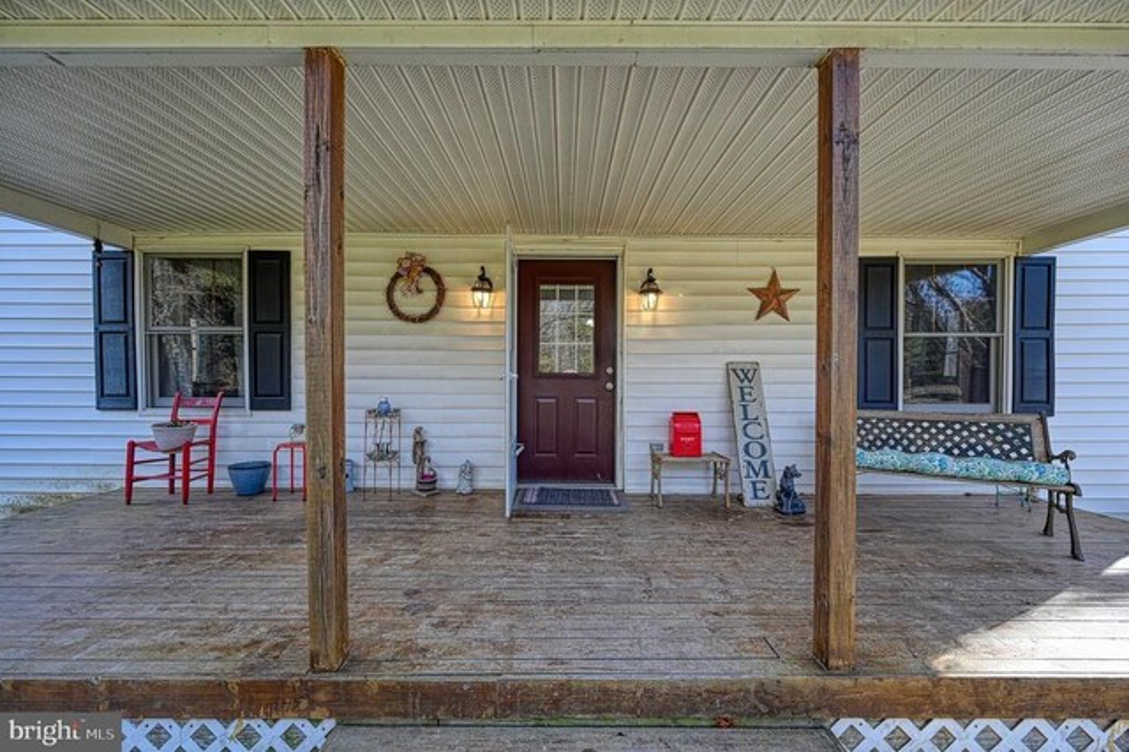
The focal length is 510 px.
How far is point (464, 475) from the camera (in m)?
4.668
